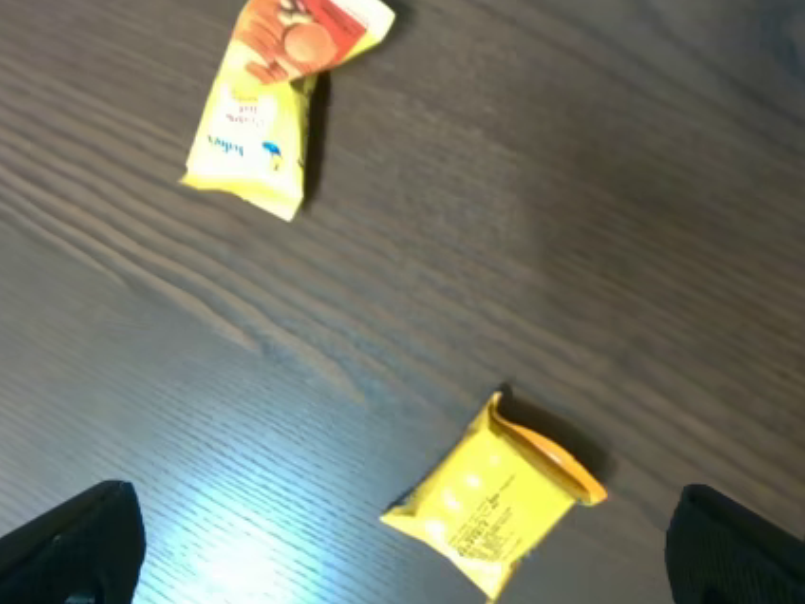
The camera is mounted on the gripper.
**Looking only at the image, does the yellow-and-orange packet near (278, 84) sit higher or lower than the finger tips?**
In the image, the yellow-and-orange packet near (278, 84) appears higher than the finger tips.

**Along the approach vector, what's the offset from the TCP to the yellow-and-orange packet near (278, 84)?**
The remaining forward travel before the fingers are even with the yellow-and-orange packet near (278, 84) is 21.9 centimetres.

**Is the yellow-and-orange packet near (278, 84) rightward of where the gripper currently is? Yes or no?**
no

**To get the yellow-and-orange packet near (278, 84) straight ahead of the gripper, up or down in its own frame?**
For pointing at the yellow-and-orange packet near (278, 84), the required vertical shift in the tool frame is up.

